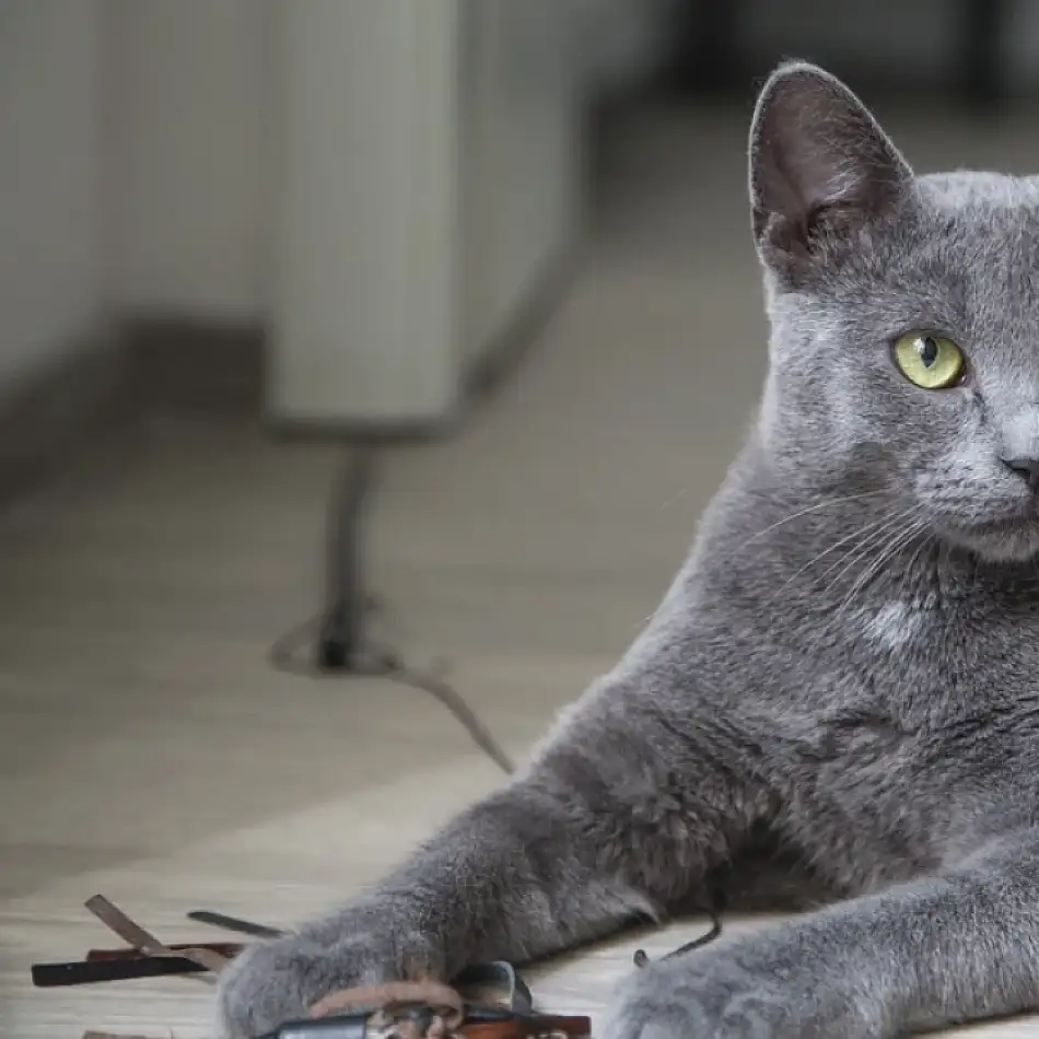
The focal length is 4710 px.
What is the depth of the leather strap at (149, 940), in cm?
99.1
